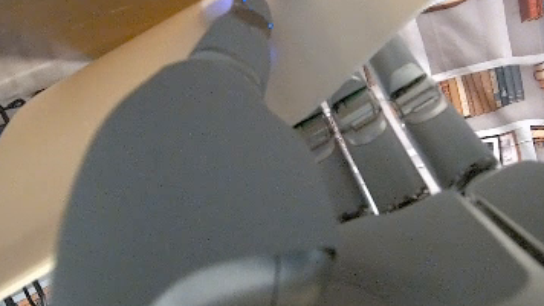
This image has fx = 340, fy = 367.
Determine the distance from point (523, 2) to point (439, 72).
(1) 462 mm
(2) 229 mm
(2) 229 mm
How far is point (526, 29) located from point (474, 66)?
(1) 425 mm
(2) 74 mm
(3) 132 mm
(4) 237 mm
(3) 132 mm
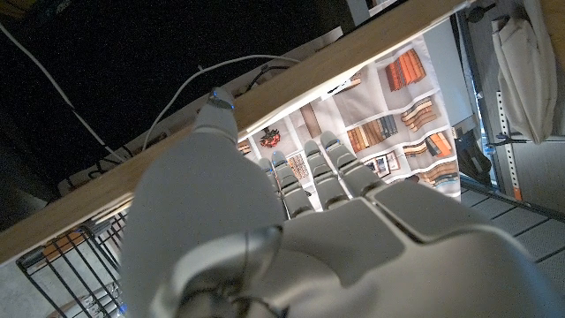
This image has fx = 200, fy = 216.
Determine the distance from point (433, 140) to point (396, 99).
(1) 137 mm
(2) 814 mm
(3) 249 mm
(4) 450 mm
(3) 249 mm
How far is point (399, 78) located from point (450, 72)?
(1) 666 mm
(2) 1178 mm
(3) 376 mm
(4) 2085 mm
(2) 1178 mm
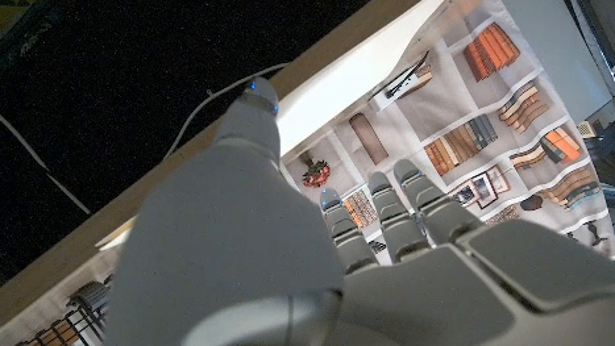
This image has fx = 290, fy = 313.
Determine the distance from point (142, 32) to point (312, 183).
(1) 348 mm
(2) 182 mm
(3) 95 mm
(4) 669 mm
(4) 669 mm
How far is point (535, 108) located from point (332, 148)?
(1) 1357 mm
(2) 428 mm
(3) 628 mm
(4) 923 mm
(3) 628 mm
